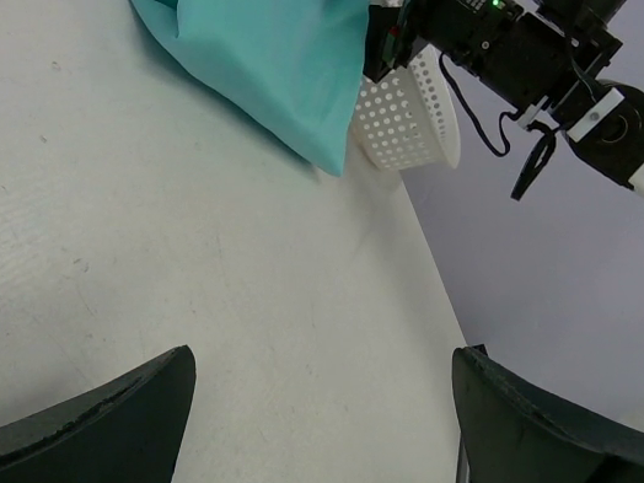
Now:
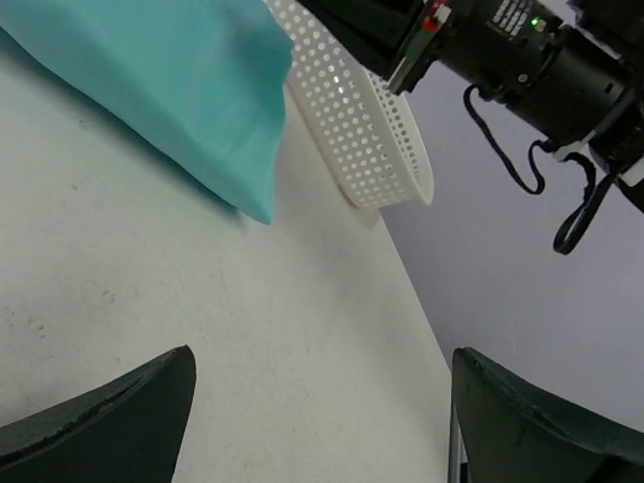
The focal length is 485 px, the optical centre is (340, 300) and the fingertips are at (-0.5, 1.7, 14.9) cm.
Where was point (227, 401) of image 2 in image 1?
[219, 381]
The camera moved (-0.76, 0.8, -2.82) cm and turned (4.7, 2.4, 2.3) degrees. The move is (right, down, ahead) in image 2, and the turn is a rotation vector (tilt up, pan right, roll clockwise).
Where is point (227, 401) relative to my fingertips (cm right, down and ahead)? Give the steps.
Match in image 1: (219, 381)
Lens distortion: small
With the camera's turn undone = (219, 381) rotated by (-4.7, -2.4, -2.3) degrees = (199, 429)
Disparity in x = 199 − 227 = -28 px
Pixels from centre = 199 − 340 = -141 px
Depth = (focal length × move right − pixels from centre × move ahead) / disparity = (485 × (-0.76) − (-141) × (-2.82)) / (-28) = (-368.6 − 397.62) / (-28) = -766.22 / (-28) = 27.4 cm
Right of the camera = (x − centre x) × depth / focal length = (227 − 340) × 27.4 / 485 = -6.4 cm
Down from the camera = (y − centre y) × depth / focal length = (401 − 300) × 27.4 / 485 = 5.7 cm
Offset = (right, down, depth) − fingertips = (-6.4, 5.7, 27.4) − (-0.5, 1.7, 14.9) = (-5.9, 4.0, 12.5) cm
Between the fingers? no
